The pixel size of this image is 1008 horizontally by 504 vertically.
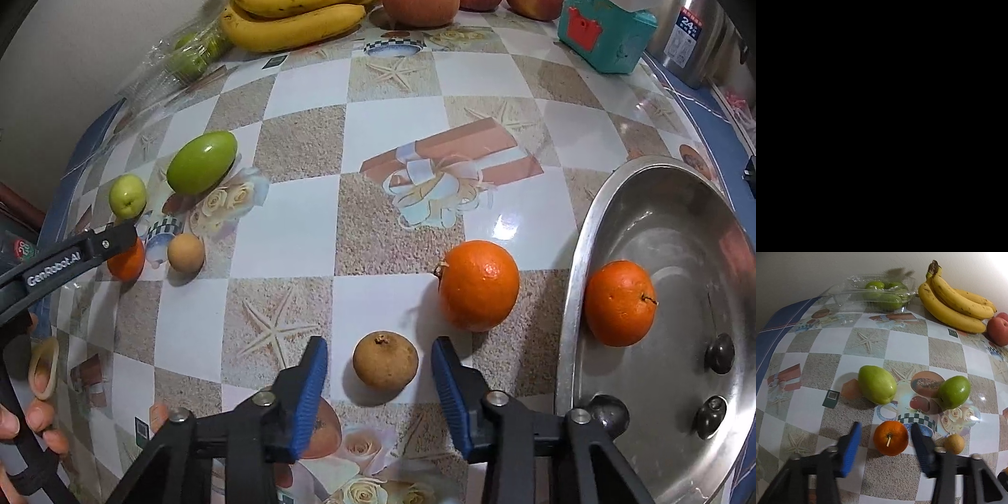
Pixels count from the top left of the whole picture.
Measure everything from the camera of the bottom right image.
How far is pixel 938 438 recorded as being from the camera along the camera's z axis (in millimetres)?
131

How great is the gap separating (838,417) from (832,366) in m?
0.08

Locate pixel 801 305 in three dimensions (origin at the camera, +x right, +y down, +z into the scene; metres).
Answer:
(-0.271, -0.252, 0.320)

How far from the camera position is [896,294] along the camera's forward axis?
0.21 meters

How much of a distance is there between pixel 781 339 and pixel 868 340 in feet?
0.71

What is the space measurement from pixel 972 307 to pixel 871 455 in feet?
1.01

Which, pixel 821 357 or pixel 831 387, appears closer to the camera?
pixel 831 387

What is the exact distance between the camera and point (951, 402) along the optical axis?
0.12 metres

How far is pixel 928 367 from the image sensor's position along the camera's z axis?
0.18 meters

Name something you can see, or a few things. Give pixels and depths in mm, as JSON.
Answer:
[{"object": "orange", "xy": [890, 438], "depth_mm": 108}]

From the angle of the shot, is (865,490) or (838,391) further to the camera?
(838,391)

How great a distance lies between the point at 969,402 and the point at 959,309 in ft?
0.60

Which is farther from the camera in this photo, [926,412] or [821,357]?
[821,357]

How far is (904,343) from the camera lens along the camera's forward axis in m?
0.20

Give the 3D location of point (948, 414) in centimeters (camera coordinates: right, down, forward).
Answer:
(8.5, 4.5, 14.4)

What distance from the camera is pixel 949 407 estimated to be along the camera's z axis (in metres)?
0.13

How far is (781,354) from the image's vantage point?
0.665 feet

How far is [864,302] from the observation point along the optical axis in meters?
0.25
